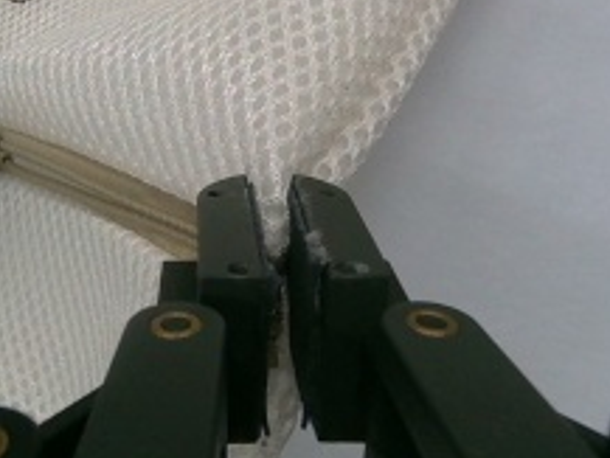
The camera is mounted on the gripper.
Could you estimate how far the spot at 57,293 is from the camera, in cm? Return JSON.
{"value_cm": 16.4}
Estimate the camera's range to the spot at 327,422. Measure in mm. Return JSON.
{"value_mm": 83}
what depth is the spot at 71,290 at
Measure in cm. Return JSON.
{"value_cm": 16.3}
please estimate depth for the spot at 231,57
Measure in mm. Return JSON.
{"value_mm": 128}
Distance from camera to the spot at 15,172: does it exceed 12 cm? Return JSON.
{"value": true}
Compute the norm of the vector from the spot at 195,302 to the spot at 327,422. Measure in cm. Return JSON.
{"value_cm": 2.4}
